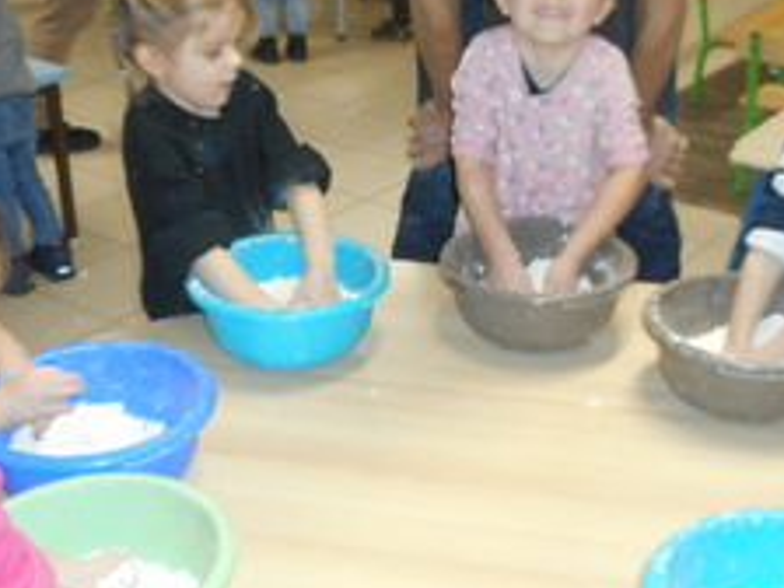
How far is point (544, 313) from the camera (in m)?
1.61
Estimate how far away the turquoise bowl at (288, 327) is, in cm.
156.8
